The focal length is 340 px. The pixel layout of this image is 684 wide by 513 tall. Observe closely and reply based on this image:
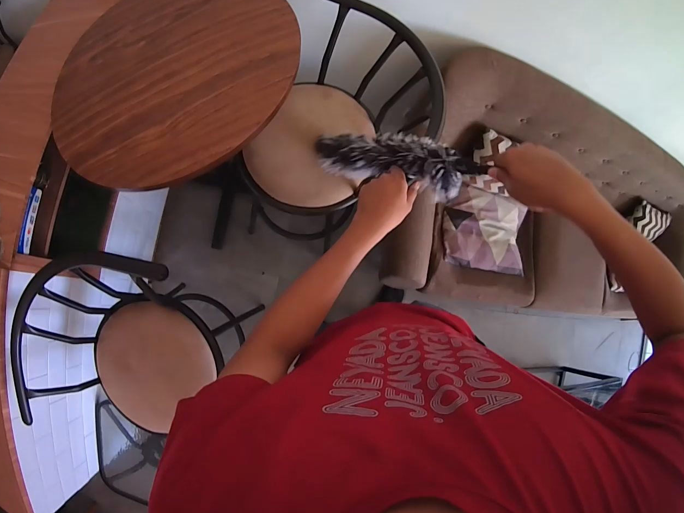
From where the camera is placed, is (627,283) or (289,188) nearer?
(627,283)

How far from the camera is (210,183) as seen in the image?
142.2 centimetres

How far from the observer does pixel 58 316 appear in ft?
2.33

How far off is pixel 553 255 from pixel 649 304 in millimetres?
1113

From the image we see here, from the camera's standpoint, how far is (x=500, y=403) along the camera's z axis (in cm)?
23.3

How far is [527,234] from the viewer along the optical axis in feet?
4.06

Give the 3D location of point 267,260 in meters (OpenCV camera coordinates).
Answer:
(-0.330, 0.020, 1.473)

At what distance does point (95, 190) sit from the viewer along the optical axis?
0.85m

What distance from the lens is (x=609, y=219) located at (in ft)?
0.92

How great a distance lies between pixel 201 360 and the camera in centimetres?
73.4

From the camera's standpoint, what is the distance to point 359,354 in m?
0.38

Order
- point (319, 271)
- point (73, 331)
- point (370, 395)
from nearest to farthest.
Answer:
point (370, 395)
point (319, 271)
point (73, 331)

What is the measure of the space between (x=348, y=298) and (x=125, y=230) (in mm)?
1053

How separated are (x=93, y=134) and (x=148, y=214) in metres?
0.78

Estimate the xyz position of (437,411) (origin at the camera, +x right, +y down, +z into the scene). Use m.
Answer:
(0.075, 0.126, 0.242)

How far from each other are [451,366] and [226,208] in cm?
133.4

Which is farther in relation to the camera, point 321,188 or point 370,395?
point 321,188

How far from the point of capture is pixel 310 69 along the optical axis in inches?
32.19

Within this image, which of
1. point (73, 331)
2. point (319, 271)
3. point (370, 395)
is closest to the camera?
point (370, 395)

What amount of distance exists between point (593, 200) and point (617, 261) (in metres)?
0.08

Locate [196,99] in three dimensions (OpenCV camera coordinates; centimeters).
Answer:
(-27.5, -28.7, 53.4)

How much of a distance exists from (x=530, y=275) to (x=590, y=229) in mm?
1021

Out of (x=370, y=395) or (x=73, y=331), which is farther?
(x=73, y=331)
